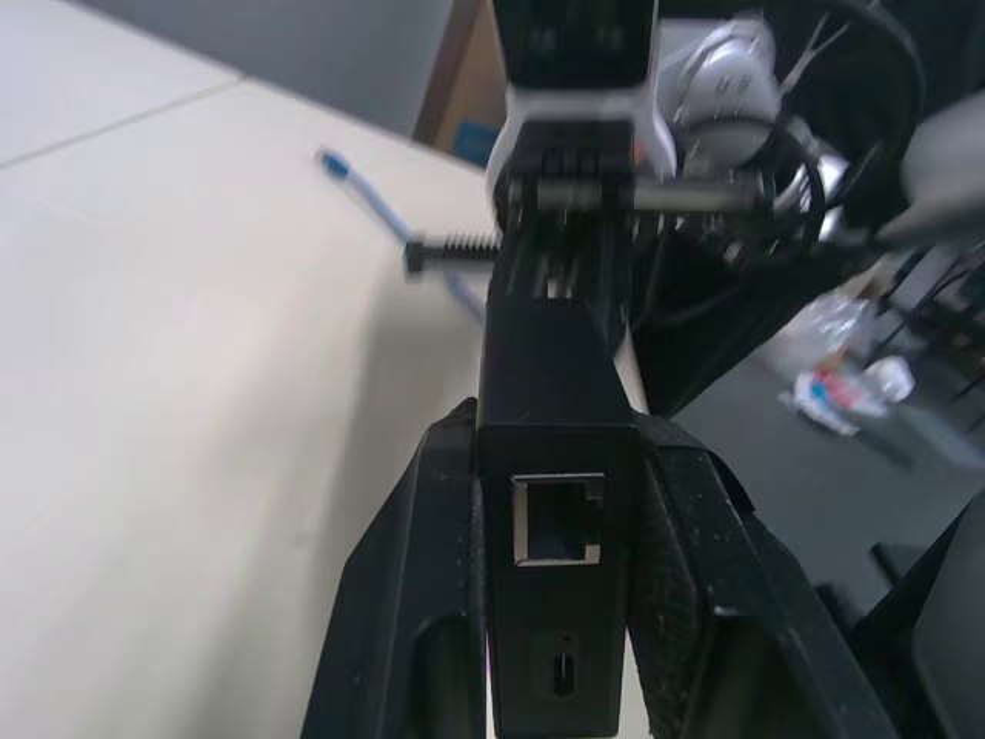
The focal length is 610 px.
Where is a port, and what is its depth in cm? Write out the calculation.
Pixel: (556, 519)
Edge pixels: (513, 521), (599, 521)
Size in the image = 599 − 513 = 86 px
Actual size ≈ 1.1 cm
Depth = focal length × actual size ÷ size in the image = 610 × 1.1 ÷ 86 = 7.8 cm
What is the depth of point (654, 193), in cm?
17.1
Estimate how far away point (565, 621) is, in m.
0.079
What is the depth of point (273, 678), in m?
0.171
